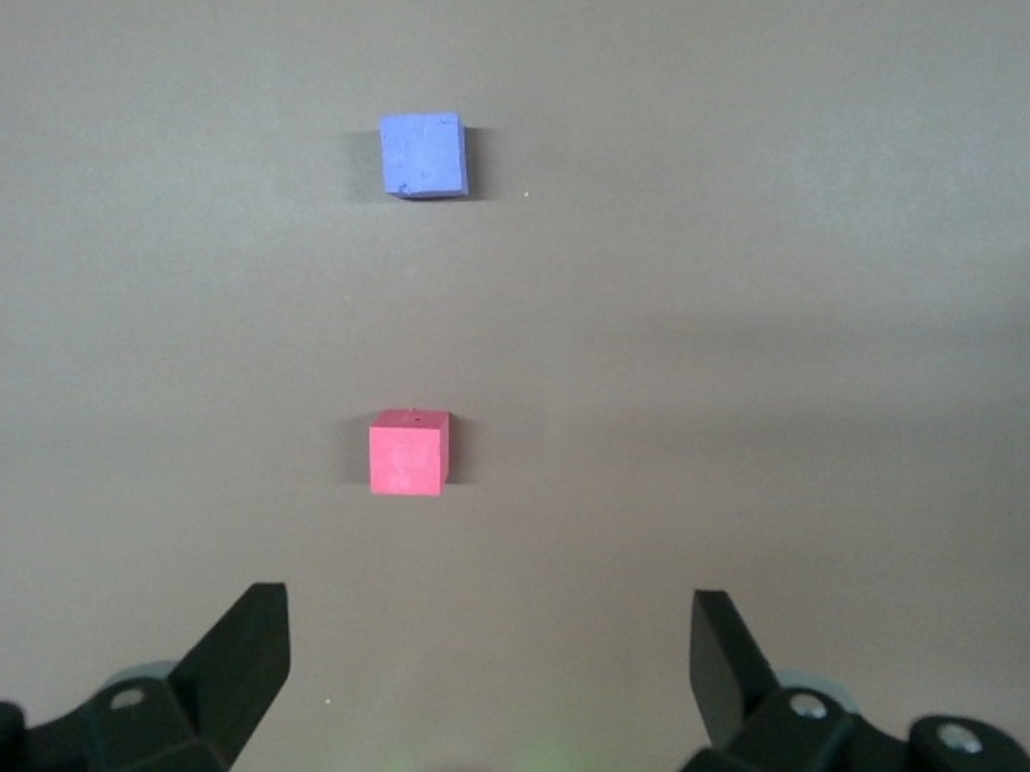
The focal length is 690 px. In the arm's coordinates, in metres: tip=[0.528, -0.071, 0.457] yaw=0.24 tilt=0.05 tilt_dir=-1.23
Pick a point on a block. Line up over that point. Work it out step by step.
Block: at (424, 145)
Where the gripper would land: (520, 367)
Gap right in the picture ≈ -0.068 m
Gap up in the picture ≈ 0.184 m
Picture right, in the arm's axes = (cos(yaw), sin(yaw)) = (cos(0.24), sin(0.24)) = (0.971, 0.238)
Picture up, in the arm's axes = (-sin(yaw), cos(yaw)) = (-0.238, 0.971)
Move = gap right × picture right + gap up × picture up = -0.068 × (0.971, 0.238) + 0.184 × (-0.238, 0.971) = (-0.110, 0.162) m
Target = tip + move = (0.528, -0.071) + (-0.110, 0.162) = (0.418, 0.091) m
Distance to move = √((-0.110)² + 0.162²) = 0.196 m
Lined up already (within 0.02 m)? 0.196 ≥ 0.02, so no
